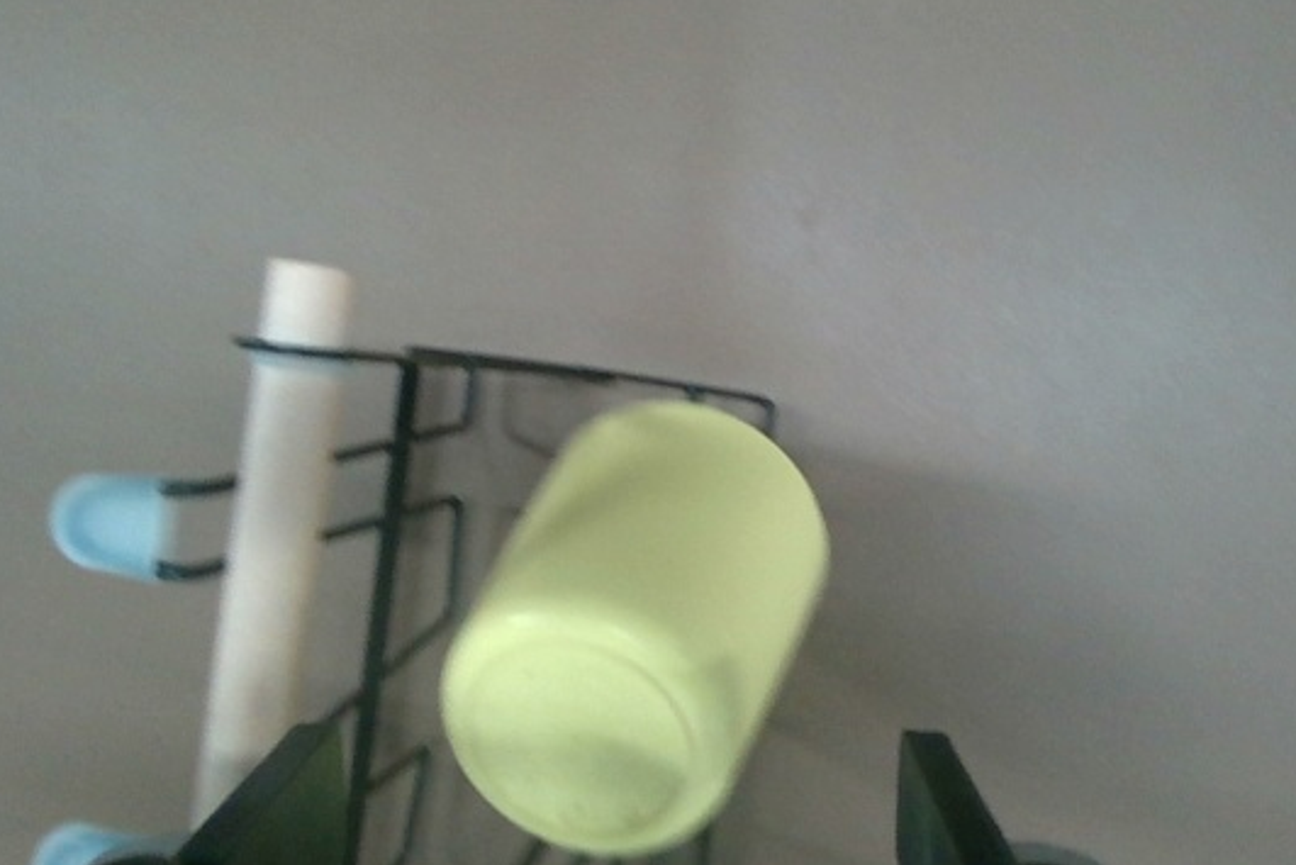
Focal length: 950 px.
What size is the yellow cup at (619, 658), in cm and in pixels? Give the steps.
Real size ~ 9.7 cm
Edge pixels: (532, 834), (739, 420)
Apparent size = sqrt((739 - 532)**2 + (834 - 420)**2) = 463 px
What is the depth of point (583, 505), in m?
0.184
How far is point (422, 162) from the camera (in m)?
0.338
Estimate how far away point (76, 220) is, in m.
0.366
